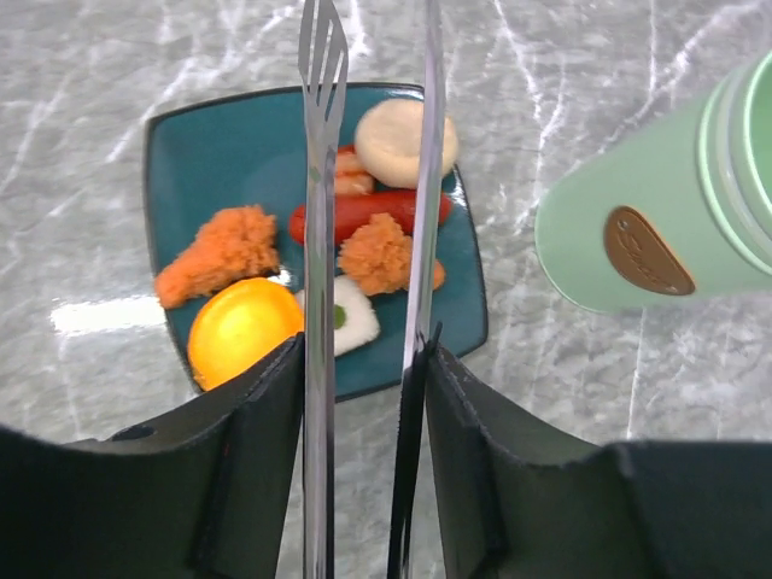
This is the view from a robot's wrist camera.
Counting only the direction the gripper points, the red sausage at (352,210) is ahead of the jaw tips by 118 mm.
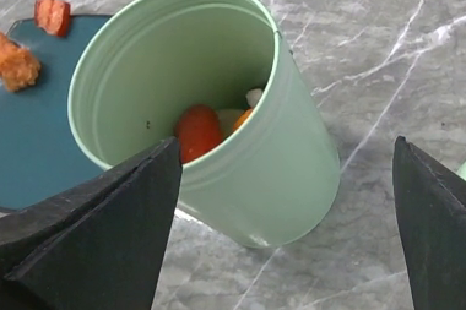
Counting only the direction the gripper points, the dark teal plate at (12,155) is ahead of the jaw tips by 135 mm.
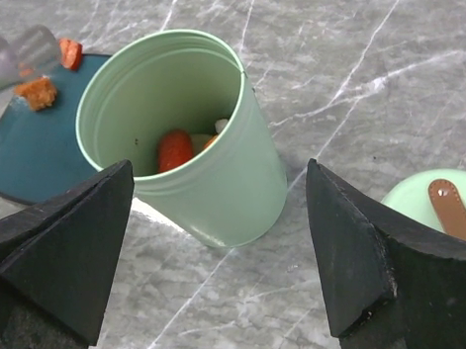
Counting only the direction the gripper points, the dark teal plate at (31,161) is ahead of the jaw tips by 153 mm.
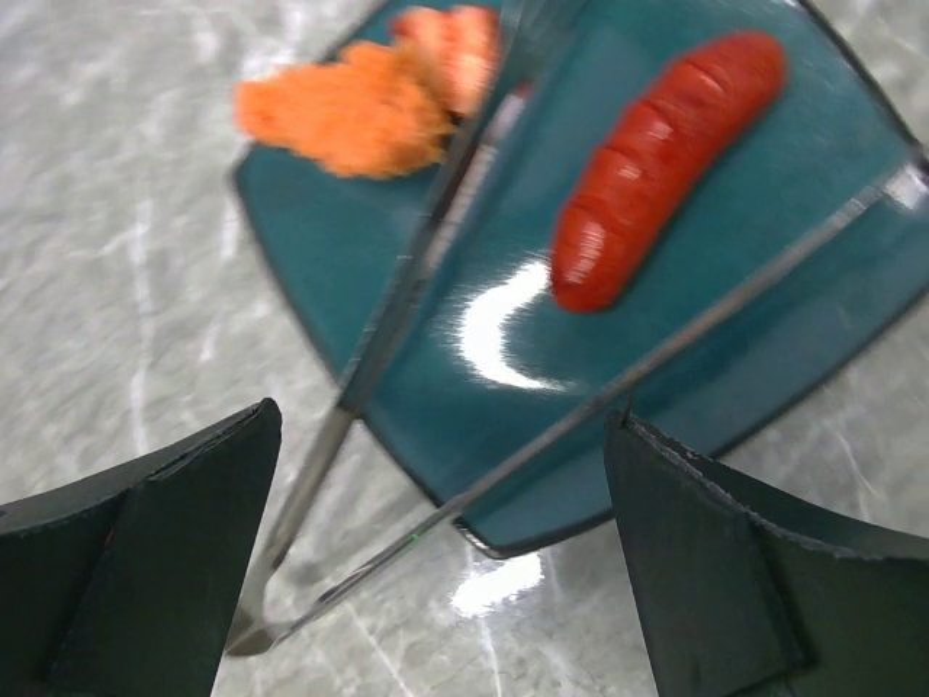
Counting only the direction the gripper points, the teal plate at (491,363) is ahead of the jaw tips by 38 mm.
